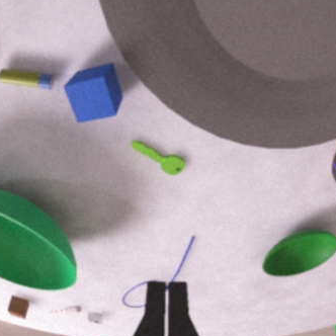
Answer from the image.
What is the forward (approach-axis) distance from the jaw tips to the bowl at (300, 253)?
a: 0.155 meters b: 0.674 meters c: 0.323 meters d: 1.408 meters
a
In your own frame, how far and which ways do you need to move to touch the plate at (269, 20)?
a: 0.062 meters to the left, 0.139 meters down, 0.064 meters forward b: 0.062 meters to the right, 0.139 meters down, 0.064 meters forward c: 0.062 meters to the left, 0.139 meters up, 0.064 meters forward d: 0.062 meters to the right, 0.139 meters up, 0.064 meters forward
d
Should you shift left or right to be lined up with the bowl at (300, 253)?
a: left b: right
b
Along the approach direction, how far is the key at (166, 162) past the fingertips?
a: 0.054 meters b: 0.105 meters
b
